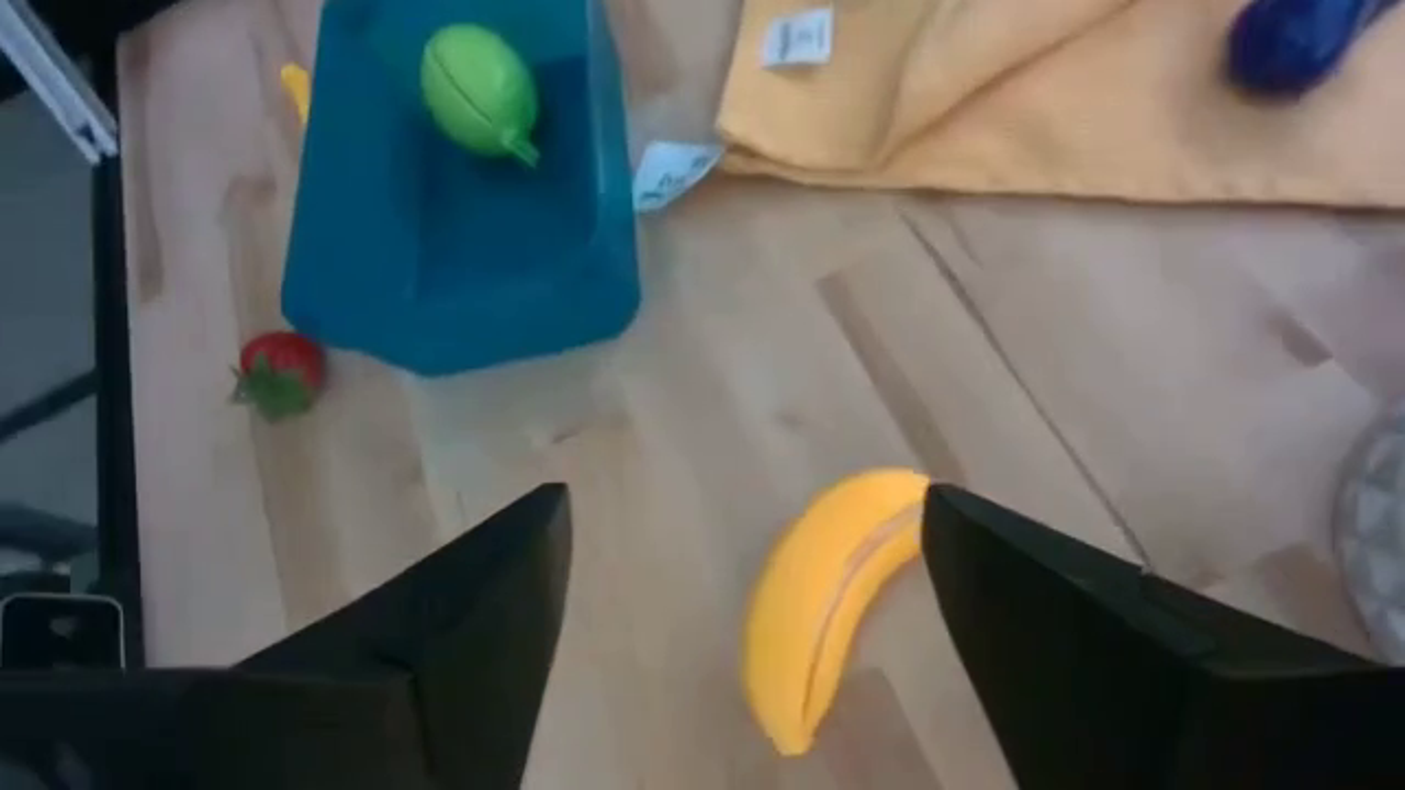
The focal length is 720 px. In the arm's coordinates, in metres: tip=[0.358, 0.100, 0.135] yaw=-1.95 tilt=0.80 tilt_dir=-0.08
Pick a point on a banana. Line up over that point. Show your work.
Banana: pixel (819, 604)
Spot straight below the gripper: (847, 598)
Gap right in the image ≈ -0.008 m
Gap up in the image ≈ -0.002 m
Image right, in the arm's axes = (cos(yaw), sin(yaw)) = (cos(-1.95), sin(-1.95)) = (-0.370, -0.929)
Image up, in the arm's axes = (-sin(yaw), cos(yaw)) = (0.929, -0.370)
Move = gap right × image right + gap up × image up = -0.008 × (-0.370, -0.929) + (-0.002) × (0.929, -0.370) = (0.001, 0.008) m
New position = tip + move = (0.358, 0.100) + (0.001, 0.008) = (0.359, 0.108) m
Distance to move = √(0.001² + 0.008²) = 0.008 m
Lined up already (within 0.02 m)? 0.008 < 0.02, so yes
